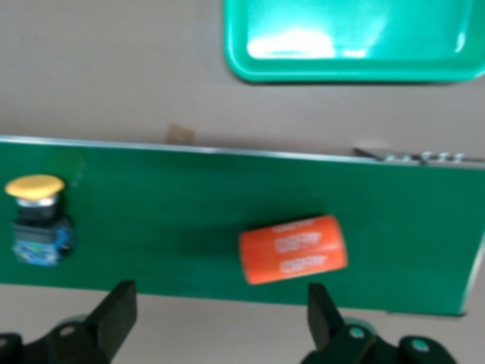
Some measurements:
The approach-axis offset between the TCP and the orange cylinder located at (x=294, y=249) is 7 cm.
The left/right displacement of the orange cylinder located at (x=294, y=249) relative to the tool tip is 5 cm to the right.
